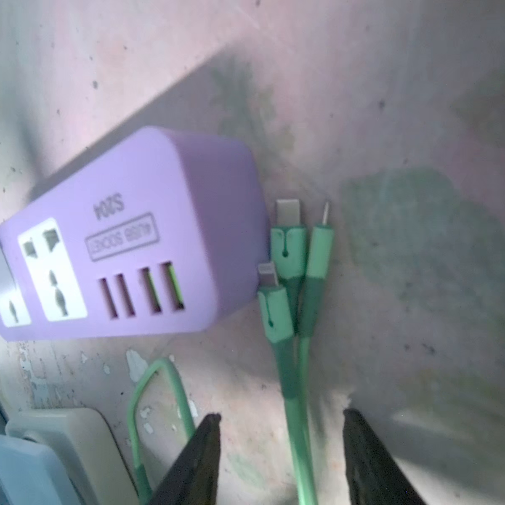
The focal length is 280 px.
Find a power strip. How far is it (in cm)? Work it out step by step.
Pixel: (135, 251)
Endpoints: (123, 140), (133, 334)
Span in pixels = √((133 - 123)² + (334 - 140)²) = 194 px
True span ≈ 5.1 cm
Distance = focal length · true span / span in pixels = 280 · 5.1 / 194 = 7.4 cm
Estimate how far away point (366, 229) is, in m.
0.079
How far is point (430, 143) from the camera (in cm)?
6.7
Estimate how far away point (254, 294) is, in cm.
8.1
